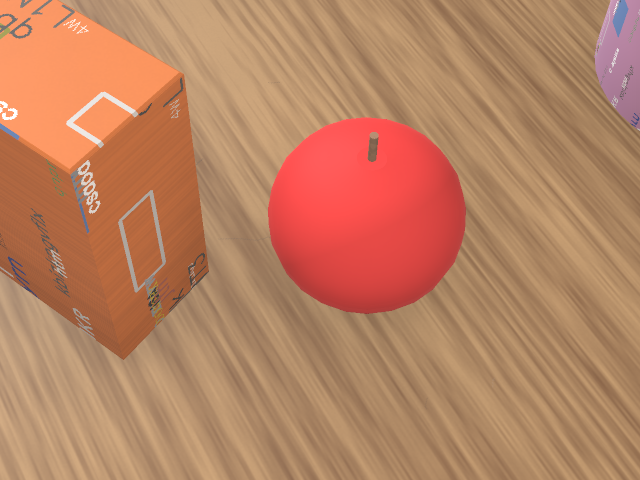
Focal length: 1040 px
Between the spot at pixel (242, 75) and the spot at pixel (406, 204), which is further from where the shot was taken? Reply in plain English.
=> Comparing the spot at pixel (406, 204) with the spot at pixel (242, 75), the object at greater depth is the spot at pixel (242, 75).
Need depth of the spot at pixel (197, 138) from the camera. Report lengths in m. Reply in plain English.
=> The estimated depth of the spot at pixel (197, 138) from the camera is 0.372 m.
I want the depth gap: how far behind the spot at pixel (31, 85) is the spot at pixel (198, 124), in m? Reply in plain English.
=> The depth of the spot at pixel (198, 124) exceeds that of the spot at pixel (31, 85) by 0.117 m.
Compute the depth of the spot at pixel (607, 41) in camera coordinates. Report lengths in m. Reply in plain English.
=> The z-distance from the camera to the spot at pixel (607, 41) is 0.372 m.
